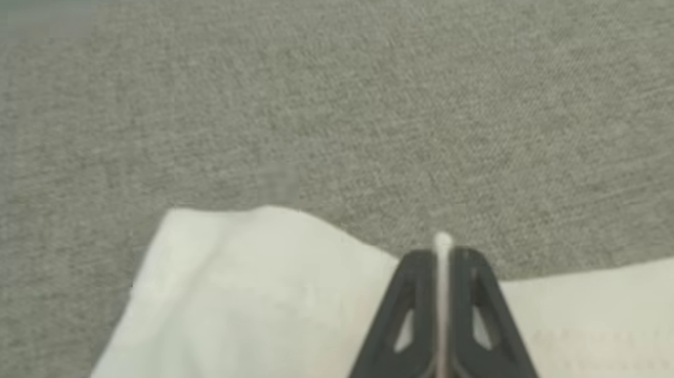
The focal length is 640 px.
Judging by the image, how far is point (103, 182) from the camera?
0.133 meters

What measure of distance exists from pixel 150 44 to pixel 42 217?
0.054m

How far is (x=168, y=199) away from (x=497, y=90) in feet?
0.252

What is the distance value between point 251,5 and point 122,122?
0.049 meters

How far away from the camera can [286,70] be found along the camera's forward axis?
15.5 centimetres

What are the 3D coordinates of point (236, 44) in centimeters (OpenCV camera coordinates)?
(-2.4, -3.5, 16.2)

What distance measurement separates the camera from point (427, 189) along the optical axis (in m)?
0.129

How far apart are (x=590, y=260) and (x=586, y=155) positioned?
1.10 inches

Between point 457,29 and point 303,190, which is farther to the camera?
point 457,29

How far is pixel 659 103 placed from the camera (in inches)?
5.63

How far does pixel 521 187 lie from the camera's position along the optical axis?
0.421ft

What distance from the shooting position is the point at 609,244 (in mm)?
118

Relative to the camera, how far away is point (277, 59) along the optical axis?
0.157m

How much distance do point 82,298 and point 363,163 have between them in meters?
0.059

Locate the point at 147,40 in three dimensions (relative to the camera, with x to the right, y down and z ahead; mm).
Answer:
(-45, -36, 163)

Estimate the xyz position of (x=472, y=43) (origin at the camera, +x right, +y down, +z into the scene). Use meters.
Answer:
(0.035, -0.037, 0.159)

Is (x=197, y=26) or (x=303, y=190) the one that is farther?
(x=197, y=26)

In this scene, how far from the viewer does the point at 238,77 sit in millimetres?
154

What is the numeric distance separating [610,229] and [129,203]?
9.5 centimetres

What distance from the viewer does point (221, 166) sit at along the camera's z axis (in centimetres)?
13.5
